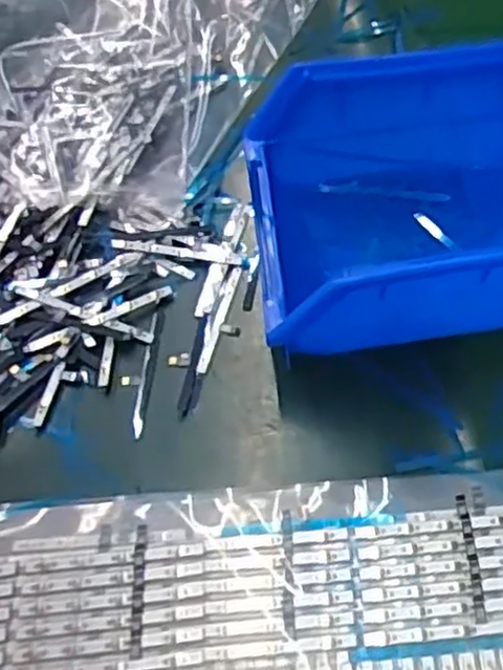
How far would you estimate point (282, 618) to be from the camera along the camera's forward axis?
26.1 centimetres

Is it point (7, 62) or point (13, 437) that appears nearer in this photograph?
point (13, 437)

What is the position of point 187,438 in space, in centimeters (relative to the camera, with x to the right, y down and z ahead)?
(-2.4, 3.8, 29.8)

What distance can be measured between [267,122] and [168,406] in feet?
0.410

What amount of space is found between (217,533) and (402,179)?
0.174 m

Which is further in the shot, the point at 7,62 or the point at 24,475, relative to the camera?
the point at 7,62

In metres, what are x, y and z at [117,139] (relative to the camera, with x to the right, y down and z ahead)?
(-0.064, -0.093, 0.350)

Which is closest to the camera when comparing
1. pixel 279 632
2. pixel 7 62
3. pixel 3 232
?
pixel 279 632

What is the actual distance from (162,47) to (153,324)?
15.7 cm

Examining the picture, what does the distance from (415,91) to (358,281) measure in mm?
108

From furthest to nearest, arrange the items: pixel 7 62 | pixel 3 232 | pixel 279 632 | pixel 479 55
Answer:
pixel 7 62 > pixel 3 232 > pixel 479 55 > pixel 279 632

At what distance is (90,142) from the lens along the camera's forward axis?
0.348 m

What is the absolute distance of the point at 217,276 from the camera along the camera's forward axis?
0.331 m

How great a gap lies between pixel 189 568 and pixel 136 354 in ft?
0.293

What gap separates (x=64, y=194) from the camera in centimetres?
33.7

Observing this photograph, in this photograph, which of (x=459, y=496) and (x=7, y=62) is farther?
(x=7, y=62)

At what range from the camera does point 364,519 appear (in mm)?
272

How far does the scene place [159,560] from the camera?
27.1 centimetres

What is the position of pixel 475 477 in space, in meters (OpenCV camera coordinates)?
(0.083, 0.052, 0.276)

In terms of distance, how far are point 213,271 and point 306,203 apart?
55 mm

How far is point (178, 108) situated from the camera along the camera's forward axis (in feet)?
1.222

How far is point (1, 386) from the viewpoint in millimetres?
310

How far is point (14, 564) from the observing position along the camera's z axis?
277mm
